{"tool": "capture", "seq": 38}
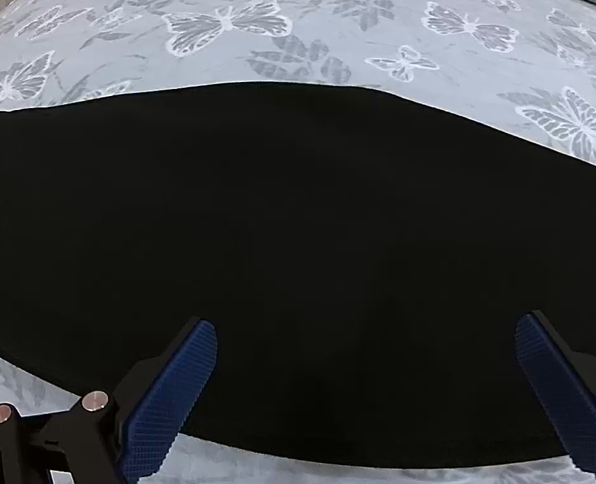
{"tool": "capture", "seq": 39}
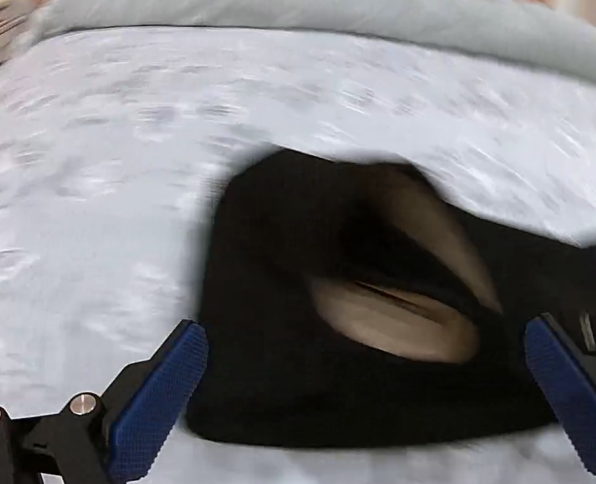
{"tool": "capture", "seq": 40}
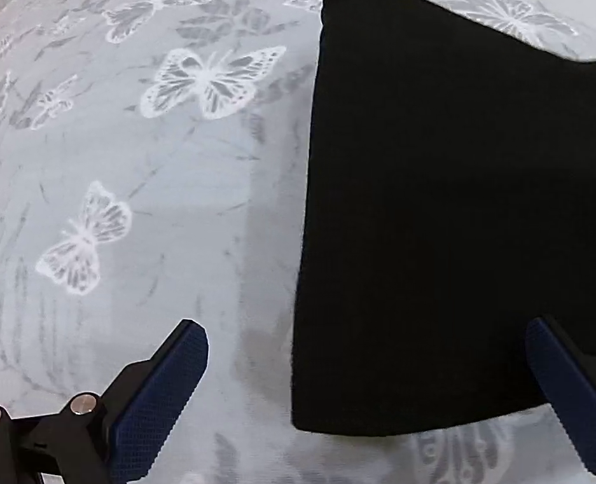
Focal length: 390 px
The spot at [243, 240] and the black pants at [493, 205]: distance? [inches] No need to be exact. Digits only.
5

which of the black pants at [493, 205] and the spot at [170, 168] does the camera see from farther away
spot at [170, 168]

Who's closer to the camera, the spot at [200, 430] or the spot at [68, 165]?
spot at [200, 430]

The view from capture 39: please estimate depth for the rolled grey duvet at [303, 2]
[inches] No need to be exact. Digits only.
32

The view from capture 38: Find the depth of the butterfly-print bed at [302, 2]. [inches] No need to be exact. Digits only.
17

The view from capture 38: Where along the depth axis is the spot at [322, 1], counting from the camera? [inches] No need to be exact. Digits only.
17

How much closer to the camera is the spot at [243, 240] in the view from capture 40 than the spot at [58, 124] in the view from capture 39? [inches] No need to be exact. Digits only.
11

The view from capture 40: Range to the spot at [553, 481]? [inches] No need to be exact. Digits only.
5

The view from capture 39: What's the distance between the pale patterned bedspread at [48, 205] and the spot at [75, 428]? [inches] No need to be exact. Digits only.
15

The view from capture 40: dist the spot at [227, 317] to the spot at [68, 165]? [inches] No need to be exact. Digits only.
7

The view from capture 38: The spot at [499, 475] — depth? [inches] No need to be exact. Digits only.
6

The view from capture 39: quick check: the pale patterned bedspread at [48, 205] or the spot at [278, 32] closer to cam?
pale patterned bedspread at [48, 205]

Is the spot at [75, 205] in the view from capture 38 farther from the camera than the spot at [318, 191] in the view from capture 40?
Yes.

